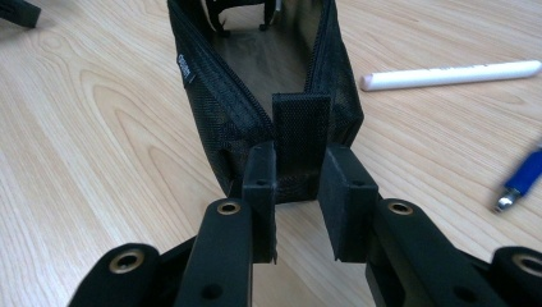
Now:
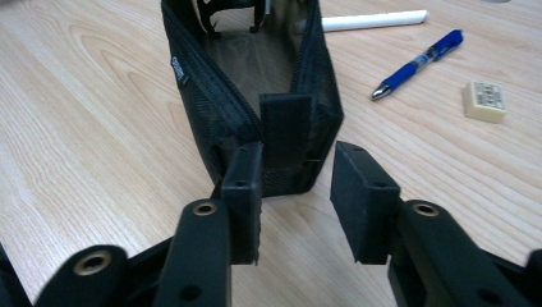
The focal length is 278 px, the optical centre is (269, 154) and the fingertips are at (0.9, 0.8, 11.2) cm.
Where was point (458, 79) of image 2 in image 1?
out of view
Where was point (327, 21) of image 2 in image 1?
[407, 74]
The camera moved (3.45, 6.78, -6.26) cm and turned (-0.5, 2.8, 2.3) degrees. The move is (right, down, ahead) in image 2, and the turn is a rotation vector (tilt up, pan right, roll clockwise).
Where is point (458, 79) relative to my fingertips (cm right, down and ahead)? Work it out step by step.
Match in image 1: out of view, so can't triangulate
Depth ≈ 23.9 cm
Right of the camera ≈ 16.4 cm
Down from the camera ≈ -6.4 cm
Offset = (right, down, depth) - fingertips = (16.4, -6.4, 23.9) - (0.9, 0.8, 11.2) = (15.5, -7.2, 12.7) cm
Between the fingers? no
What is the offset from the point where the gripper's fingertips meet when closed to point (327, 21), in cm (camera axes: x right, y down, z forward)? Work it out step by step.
Match in image 1: (407, 74)
Lens distortion: small
With the camera's turn undone = (407, 74) rotated by (0.5, -2.8, -2.3) degrees = (388, 68)
Disparity in x = 388 - 327 = 61 px
Pixels from centre = 388 - 269 = 119 px
Depth = (focal length · move right - pixels from centre · move ahead) / disparity = (278 · 3.45 - 119 · (-6.26)) / 61 = (959.1 - (-744.94)) / 61 = 1704.04 / 61 = 27.9 cm
Right of the camera = (x - centre x) · depth / focal length = (327 - 269) · 27.9 / 278 = 5.8 cm
Down from the camera = (y - centre y) · depth / focal length = (21 - 154) · 27.9 / 278 = -13.3 cm
Offset = (right, down, depth) - fingertips = (5.8, -13.3, 27.9) - (0.9, 0.8, 11.2) = (4.9, -14.1, 16.7) cm
Between the fingers? no
